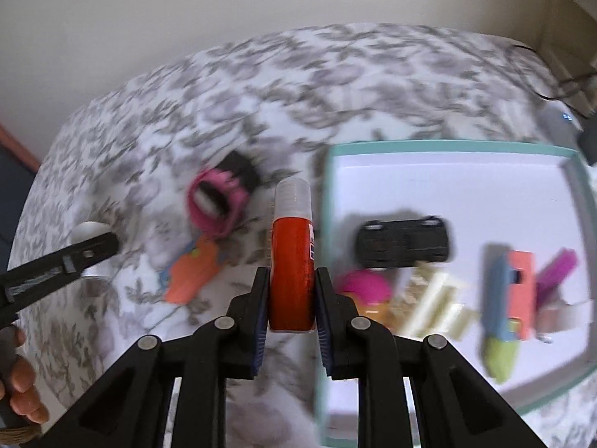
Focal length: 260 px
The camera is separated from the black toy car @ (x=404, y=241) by 16.3 centimeters.
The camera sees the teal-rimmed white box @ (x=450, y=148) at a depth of 18.8 centimeters.
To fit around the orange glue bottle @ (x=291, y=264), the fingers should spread 1.9 centimeters.
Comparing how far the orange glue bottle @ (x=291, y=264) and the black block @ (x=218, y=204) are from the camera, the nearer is the orange glue bottle.
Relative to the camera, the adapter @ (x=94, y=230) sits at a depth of 15.9 centimeters.
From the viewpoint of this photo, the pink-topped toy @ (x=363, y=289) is 14.6 centimeters away.
